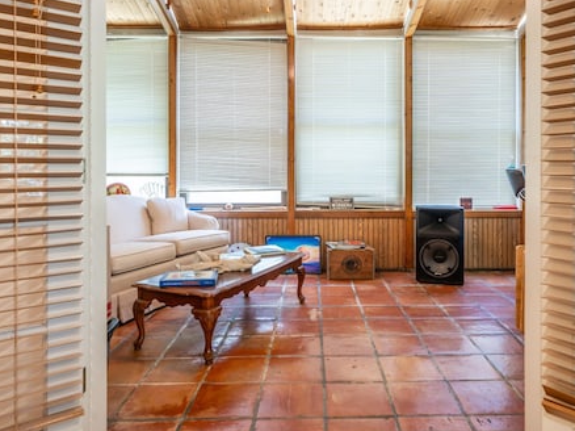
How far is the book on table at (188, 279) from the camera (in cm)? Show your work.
Edges: (160, 278), (218, 278)
True span ≈ 38.5 cm
Span in pixels = 218 - 160 = 58 px
Focal length ≈ 390 px
Distance from the camera = focal length * true span / span in pixels = 390 * 38.5 / 58 = 258.9 cm
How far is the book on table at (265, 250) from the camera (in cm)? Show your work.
Edges: (246, 252), (283, 249)
True span ≈ 33.6 cm
Span in pixels = sqrt((283 - 246)^2 + (252 - 249)^2) = 37 px
Distance from the camera = focal length * true span / span in pixels = 390 * 33.6 / 37 = 354.2 cm
